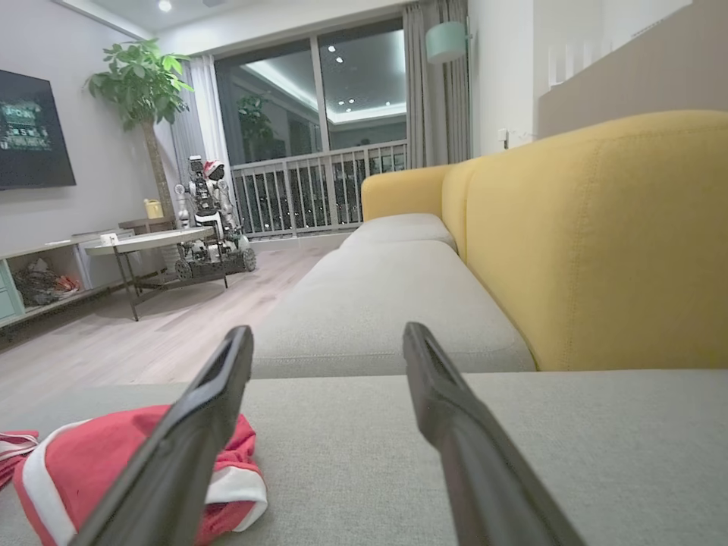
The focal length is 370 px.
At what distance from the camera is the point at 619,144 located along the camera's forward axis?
1.832 feet

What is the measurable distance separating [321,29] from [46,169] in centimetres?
276.5

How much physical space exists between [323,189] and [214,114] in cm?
142.0

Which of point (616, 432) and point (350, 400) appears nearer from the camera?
point (616, 432)

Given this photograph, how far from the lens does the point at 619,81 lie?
3.472 ft

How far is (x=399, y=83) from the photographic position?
3.895 meters

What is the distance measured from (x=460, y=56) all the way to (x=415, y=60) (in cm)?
58.2

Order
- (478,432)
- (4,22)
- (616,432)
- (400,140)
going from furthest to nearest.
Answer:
1. (400,140)
2. (4,22)
3. (616,432)
4. (478,432)

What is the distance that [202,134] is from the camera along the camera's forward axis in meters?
4.057

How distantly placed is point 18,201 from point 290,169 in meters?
2.541

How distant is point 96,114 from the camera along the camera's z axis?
2946mm

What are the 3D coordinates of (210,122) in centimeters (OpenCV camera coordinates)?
(-166.7, -163.6, 402.9)

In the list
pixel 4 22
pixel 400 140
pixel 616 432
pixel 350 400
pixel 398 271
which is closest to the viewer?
pixel 616 432

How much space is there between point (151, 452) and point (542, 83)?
6.662 feet

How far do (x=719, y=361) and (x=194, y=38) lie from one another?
457.5 centimetres

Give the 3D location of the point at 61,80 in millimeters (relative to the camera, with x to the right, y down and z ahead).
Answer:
(-2263, -1455, 2626)

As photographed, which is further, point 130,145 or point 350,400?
point 130,145

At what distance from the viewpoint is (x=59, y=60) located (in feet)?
8.594

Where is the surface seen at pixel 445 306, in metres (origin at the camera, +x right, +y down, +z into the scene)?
(0.169, 0.072, 0.805)

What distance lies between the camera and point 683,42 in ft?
2.611

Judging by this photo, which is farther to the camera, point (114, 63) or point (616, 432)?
point (114, 63)

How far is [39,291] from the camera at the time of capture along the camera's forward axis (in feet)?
6.874

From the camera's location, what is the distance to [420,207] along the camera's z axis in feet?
9.604
